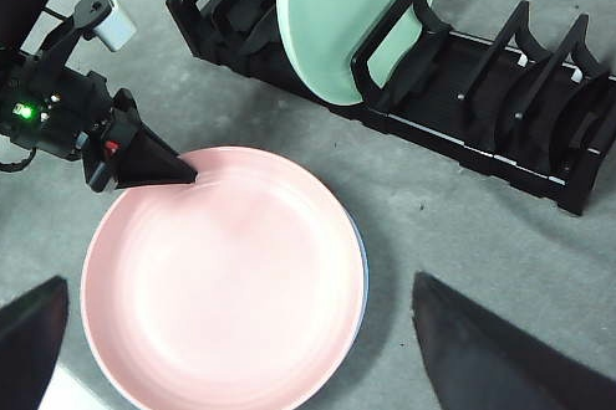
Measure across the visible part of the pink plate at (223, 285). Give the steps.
Real size ≈ 21.1 cm
Opposite edges: (102, 368), (345, 214)
Size in the image = √((345 − 102)² + (368 − 214)²) = 288 px
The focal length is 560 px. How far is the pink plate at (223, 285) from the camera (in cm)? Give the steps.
Distance from the camera = focal length × real size ÷ size in the image = 560 × 21.1 ÷ 288 = 41.0 cm
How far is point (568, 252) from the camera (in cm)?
38.7
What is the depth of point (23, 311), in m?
0.103
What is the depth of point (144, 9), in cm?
69.5
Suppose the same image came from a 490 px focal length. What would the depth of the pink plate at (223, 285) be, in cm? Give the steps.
Distance from the camera = focal length × real size ÷ size in the image = 490 × 21.1 ÷ 288 = 35.9 cm
